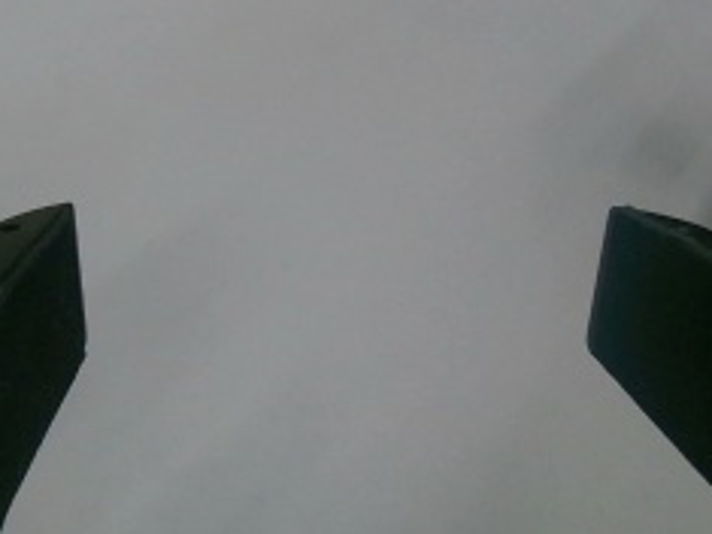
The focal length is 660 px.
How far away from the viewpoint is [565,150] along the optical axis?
328 millimetres

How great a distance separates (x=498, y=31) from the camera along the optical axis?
360 mm

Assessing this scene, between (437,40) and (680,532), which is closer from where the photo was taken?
(680,532)

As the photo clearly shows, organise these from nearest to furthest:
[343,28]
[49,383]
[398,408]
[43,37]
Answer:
[49,383], [398,408], [43,37], [343,28]

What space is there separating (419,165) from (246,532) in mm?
167

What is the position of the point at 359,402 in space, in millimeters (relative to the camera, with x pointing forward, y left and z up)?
(227, 0, -45)

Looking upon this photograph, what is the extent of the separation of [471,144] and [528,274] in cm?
6.8

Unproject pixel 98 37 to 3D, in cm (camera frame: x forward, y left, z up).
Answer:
(26.9, 11.2, 9.9)

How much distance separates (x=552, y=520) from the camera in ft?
0.76

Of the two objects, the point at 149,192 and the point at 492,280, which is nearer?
the point at 149,192

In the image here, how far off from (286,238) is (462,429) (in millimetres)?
92

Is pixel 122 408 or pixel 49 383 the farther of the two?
pixel 122 408

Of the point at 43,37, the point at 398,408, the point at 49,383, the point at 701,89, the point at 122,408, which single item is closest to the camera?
the point at 49,383

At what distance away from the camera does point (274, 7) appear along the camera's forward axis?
0.31 meters

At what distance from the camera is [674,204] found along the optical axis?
333mm

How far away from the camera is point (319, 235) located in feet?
0.84

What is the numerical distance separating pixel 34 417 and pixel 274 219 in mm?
177

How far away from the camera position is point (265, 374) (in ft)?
0.72

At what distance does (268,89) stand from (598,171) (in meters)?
0.16

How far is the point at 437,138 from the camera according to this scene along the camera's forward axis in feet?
1.00

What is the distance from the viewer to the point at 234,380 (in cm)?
21.5

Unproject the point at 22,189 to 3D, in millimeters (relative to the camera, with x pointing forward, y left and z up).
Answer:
(223, 120, 28)

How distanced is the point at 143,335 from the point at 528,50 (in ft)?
0.85
